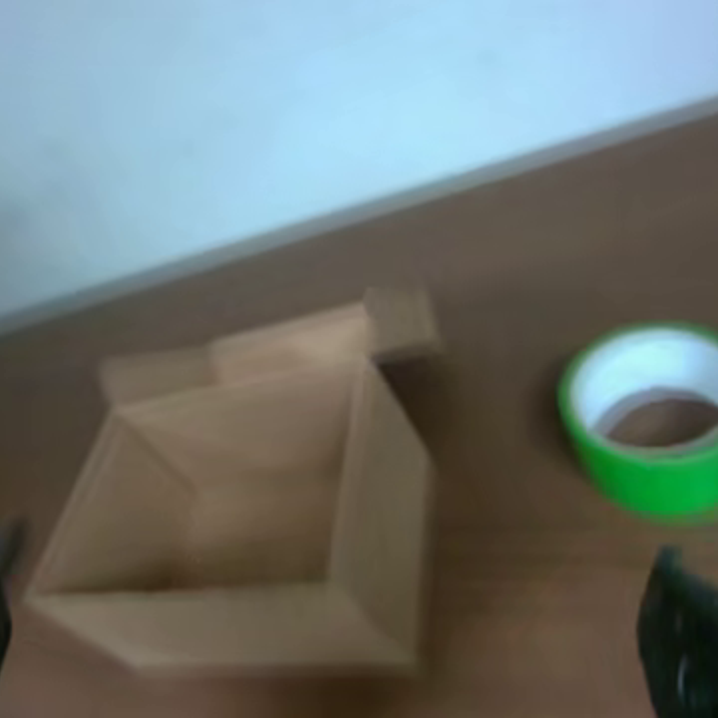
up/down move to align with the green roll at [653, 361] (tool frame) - 7.8 cm down
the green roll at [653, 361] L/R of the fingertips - Right
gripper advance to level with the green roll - 25.0 cm
